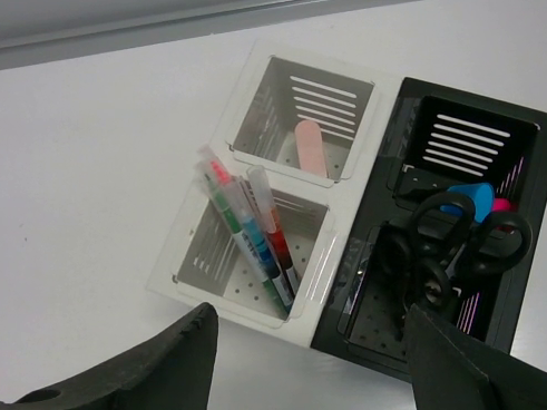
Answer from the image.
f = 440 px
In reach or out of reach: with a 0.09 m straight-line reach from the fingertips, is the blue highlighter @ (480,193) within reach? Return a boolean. false
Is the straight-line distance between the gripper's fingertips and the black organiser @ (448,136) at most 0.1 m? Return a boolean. false
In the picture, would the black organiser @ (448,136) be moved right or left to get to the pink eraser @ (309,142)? left
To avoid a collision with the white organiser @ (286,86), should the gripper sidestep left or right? right
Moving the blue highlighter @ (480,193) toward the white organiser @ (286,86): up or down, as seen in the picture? up
